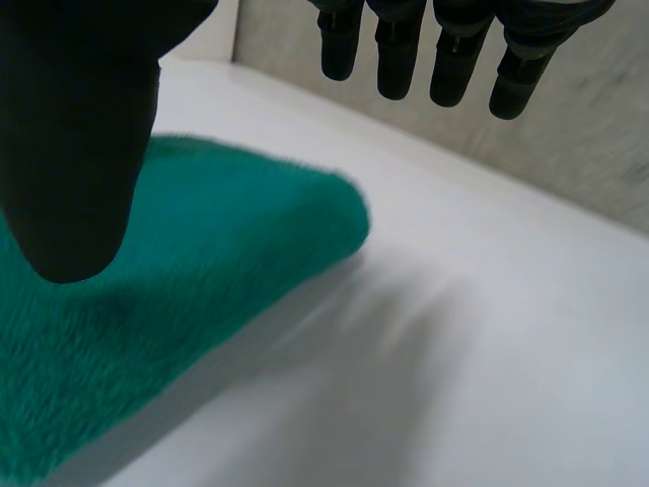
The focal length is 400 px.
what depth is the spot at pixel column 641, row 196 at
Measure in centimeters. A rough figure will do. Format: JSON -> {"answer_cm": 52}
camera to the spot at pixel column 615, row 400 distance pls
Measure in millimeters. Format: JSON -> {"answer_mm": 218}
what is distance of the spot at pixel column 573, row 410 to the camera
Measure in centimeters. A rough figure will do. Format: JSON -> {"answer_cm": 20}
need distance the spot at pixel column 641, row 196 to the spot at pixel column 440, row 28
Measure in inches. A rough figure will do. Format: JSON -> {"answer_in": 15}
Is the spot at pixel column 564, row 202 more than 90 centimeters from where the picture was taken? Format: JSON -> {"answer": false}
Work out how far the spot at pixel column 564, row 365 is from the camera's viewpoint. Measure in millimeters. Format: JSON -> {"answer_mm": 232}
